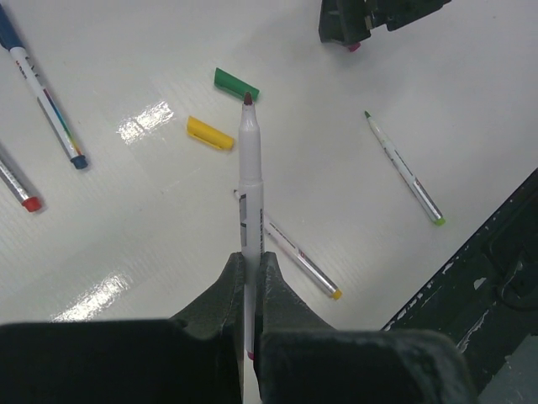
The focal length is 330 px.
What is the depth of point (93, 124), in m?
0.26
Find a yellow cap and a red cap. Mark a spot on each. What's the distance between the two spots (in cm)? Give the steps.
Yellow cap: at (200, 130), depth ≈ 27.0 cm
Red cap: at (32, 204), depth ≈ 23.3 cm
Gap across the image ≈ 12.9 cm
Depth gap = 27.0 - 23.3 = 3.7 cm
Total distance = √(gap across the image² + depth gap²) = √(12.9² + 3.7²) = 13.4 cm
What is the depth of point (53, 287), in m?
0.24
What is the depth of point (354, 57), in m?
0.33
